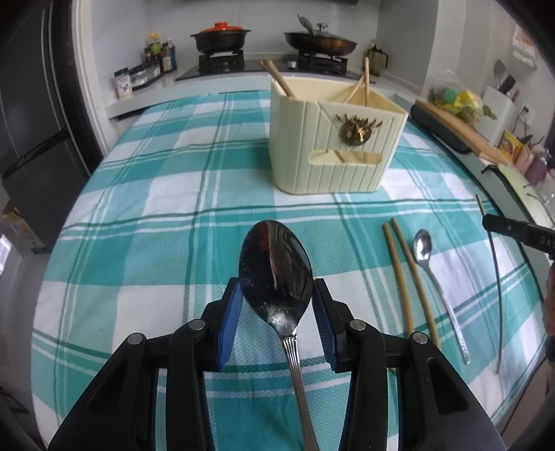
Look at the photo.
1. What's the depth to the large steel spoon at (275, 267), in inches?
4.1 inches
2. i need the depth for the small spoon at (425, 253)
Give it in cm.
20.4 centimeters
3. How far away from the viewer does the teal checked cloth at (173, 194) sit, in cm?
26.4 centimeters
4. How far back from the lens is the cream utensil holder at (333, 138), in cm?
21.0 centimeters
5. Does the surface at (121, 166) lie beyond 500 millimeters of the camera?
no
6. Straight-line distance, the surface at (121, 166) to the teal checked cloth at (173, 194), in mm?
176 millimeters
